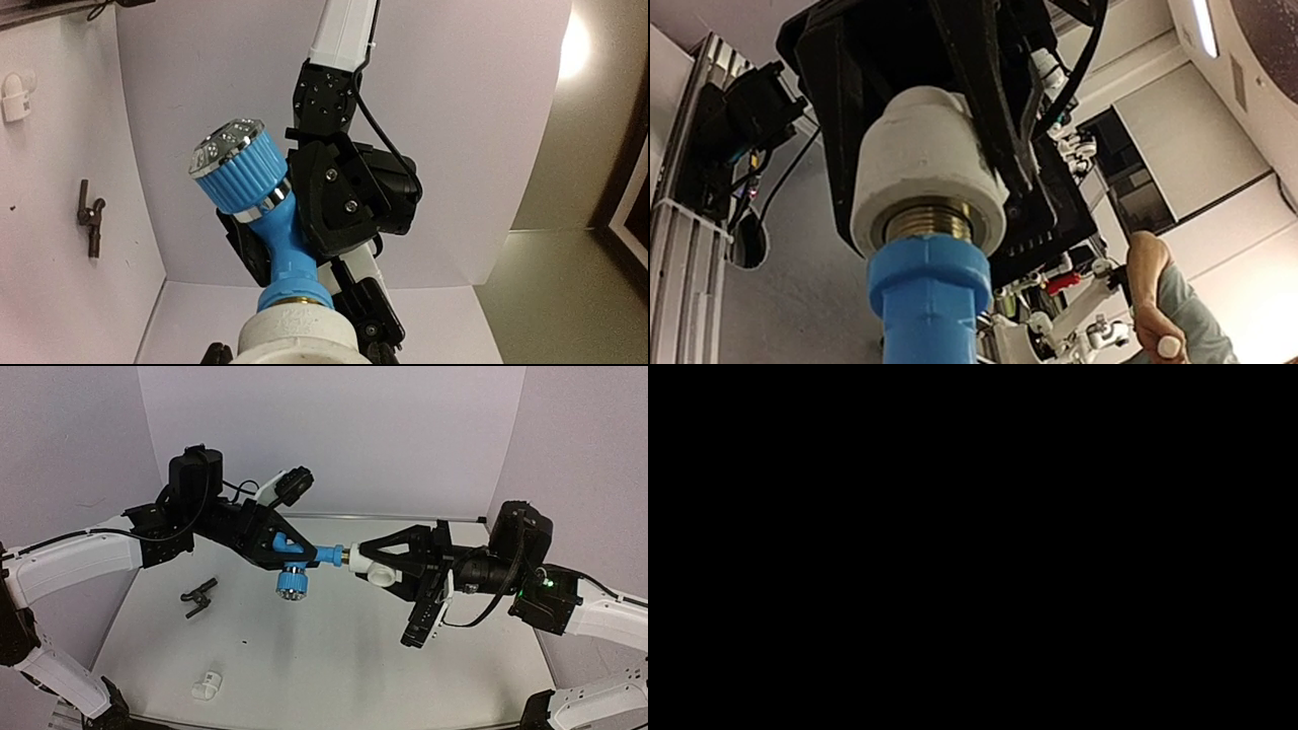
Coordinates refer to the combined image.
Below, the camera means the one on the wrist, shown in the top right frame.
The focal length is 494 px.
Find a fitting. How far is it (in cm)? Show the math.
Position in the image: (927, 167)
Edges: (857, 172), (990, 170)
Span in pixels = sqrt((990 - 857)**2 + (172 - 170)**2) = 133 px
Actual span ~ 3.2 cm
Depth = focal length * actual span / span in pixels = 494 * 3.2 / 133 = 11.9 cm
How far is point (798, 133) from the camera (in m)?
0.781
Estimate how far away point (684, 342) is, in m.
0.405
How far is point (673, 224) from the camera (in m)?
0.471
